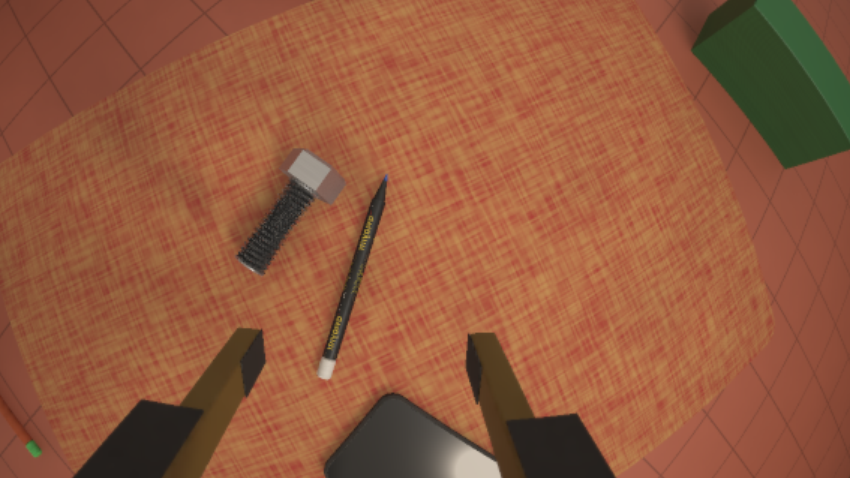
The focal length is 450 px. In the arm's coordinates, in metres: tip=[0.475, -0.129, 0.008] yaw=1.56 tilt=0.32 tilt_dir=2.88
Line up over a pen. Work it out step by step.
Pen: at (353, 282)
Where the gripper would land: (360, 322)
Gap right in the picture ≈ -0.005 m
Gap up in the picture ≈ 0.023 m
Picture right, in the arm's axes = (cos(yaw), sin(yaw)) = (cos(1.56), sin(1.56)) = (0.011, 1.000)
Picture up, in the arm's axes = (-sin(yaw), cos(yaw)) = (-1.000, 0.011)
Move = gap right * picture right + gap up * picture up = -0.005 * (0.011, 1.000) + 0.023 * (-1.000, 0.011) = (-0.023, -0.005) m
Target = tip + move = (0.475, -0.129) + (-0.023, -0.005) = (0.452, -0.134) m
Length of the move = sqrt((-0.023)^2 + (-0.005)^2) = 0.024 m
Lined up to begin with (within 0.02 m)? 0.024 >= 0.02, so no
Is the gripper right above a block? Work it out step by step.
Block: at (780, 74)
Where the gripper would land: (360, 322)
Gap right in the picture ≈ 0.308 m
Gap up in the picture ≈ 0.163 m
Picture right, in the arm's axes = (cos(yaw), sin(yaw)) = (cos(1.56), sin(1.56)) = (0.011, 1.000)
Picture up, in the arm's axes = (-sin(yaw), cos(yaw)) = (-1.000, 0.011)
Move = gap right * picture right + gap up * picture up = 0.308 * (0.011, 1.000) + 0.163 * (-1.000, 0.011) = (-0.160, 0.310) m
Target = tip + move = (0.475, -0.129) + (-0.160, 0.310) = (0.315, 0.181) m
Length of the move = sqrt((-0.160)^2 + 0.310^2) = 0.349 m
Lined up (within 0.02 m)? 0.349 >= 0.02, so no
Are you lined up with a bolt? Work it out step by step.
Bolt: at (300, 191)
Where the gripper would land: (360, 322)
Gap right in the picture ≈ -0.034 m
Gap up in the picture ≈ 0.072 m
Picture right, in the arm's axes = (cos(yaw), sin(yaw)) = (cos(1.56), sin(1.56)) = (0.011, 1.000)
Picture up, in the arm's axes = (-sin(yaw), cos(yaw)) = (-1.000, 0.011)
Move = gap right * picture right + gap up * picture up = -0.034 * (0.011, 1.000) + 0.072 * (-1.000, 0.011) = (-0.072, -0.033) m
Target = tip + move = (0.475, -0.129) + (-0.072, -0.033) = (0.403, -0.162) m
Length of the move = sqrt((-0.072)^2 + (-0.033)^2) = 0.079 m
Lined up (within 0.02 m)? 0.079 >= 0.02, so no
